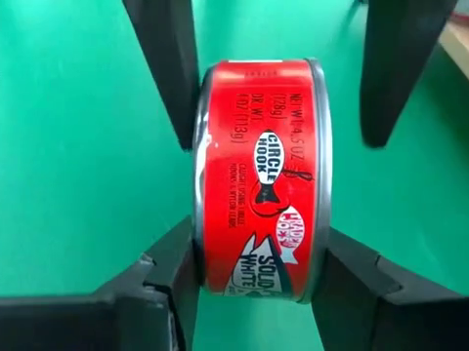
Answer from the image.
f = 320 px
Physically, the red round tin @ column 257, row 175 is about 6.8 cm in length.
A gripper closing on the red round tin @ column 257, row 175 needs an opening of about 3.4 cm.
In this image, the depth of the red round tin @ column 257, row 175 is roughly 7.9 cm.
